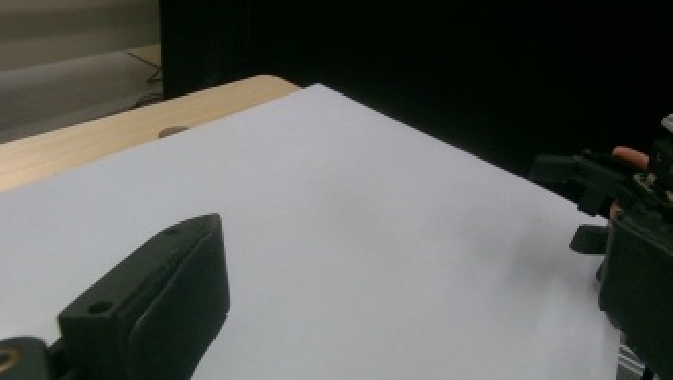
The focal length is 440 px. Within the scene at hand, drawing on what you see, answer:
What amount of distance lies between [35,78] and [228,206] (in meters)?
1.64

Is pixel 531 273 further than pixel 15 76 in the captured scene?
No

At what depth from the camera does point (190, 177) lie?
0.46 meters

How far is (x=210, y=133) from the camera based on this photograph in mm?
530

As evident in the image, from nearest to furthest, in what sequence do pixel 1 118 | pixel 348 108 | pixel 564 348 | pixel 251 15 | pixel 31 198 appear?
pixel 564 348 → pixel 31 198 → pixel 348 108 → pixel 251 15 → pixel 1 118

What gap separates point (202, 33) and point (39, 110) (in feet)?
2.35

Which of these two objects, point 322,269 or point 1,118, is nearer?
point 322,269

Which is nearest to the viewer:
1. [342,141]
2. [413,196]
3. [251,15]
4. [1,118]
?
[413,196]

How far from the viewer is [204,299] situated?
84mm

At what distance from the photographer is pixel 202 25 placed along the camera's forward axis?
4.858 ft

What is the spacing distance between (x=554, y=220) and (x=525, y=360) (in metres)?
0.23

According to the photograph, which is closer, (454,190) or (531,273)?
(531,273)

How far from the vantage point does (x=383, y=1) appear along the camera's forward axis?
115.7cm

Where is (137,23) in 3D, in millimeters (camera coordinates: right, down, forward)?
(-746, -627, 1744)

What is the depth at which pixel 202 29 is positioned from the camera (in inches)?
58.52

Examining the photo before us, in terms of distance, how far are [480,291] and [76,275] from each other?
1.081 feet

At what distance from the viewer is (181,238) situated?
0.08m

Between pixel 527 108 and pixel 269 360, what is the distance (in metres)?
0.92

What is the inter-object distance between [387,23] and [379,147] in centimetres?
70.7

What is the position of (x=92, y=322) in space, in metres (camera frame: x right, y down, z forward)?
(-0.032, 0.017, 0.060)

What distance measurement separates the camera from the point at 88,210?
0.39m

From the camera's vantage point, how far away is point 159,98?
6.554 feet

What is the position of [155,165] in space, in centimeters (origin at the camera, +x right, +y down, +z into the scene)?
(-18.1, -2.4, 46.0)
